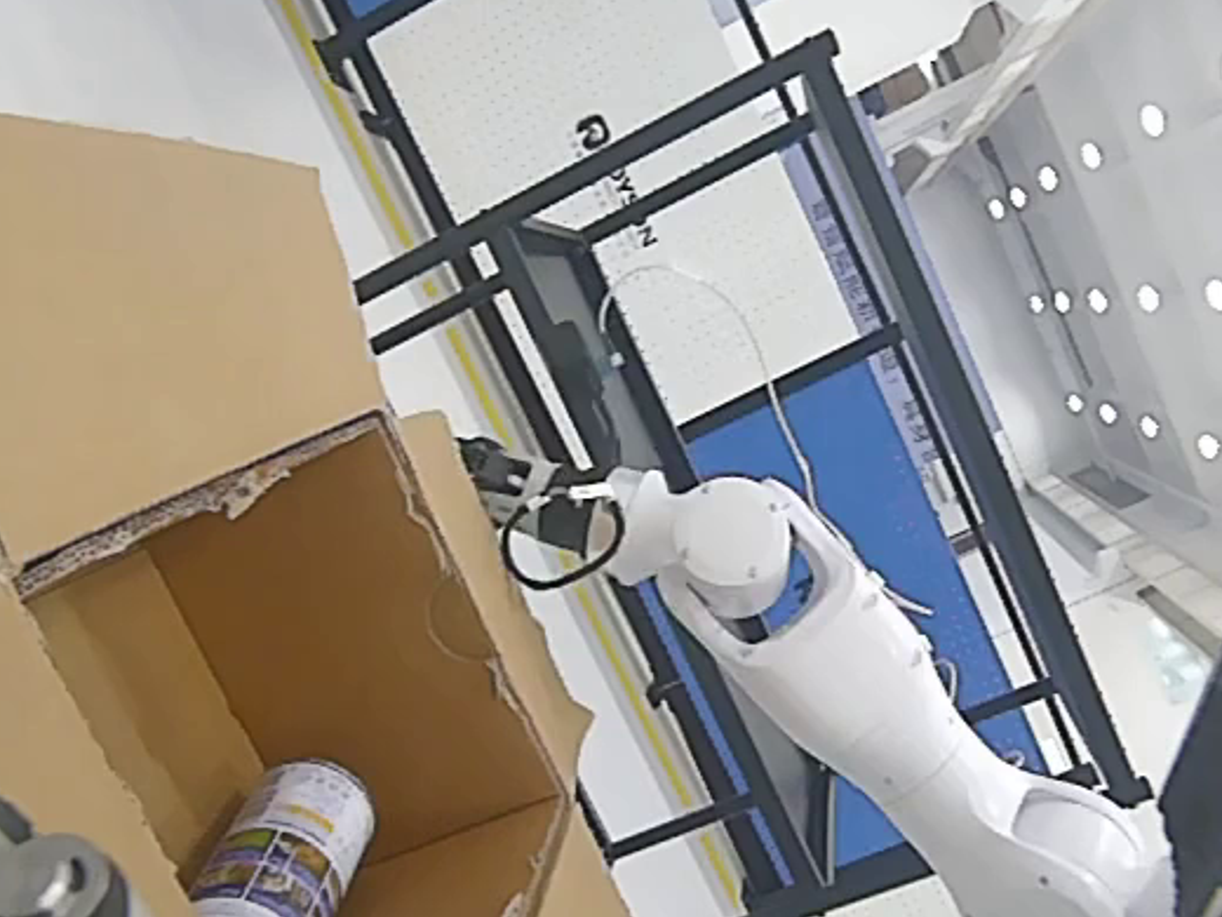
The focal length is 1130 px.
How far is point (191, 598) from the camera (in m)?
0.604
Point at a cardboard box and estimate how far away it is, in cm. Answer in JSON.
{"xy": [245, 572], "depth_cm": 59.8}
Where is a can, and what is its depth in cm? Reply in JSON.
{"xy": [287, 857], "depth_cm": 51.6}
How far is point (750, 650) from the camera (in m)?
0.718
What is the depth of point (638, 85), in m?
3.028
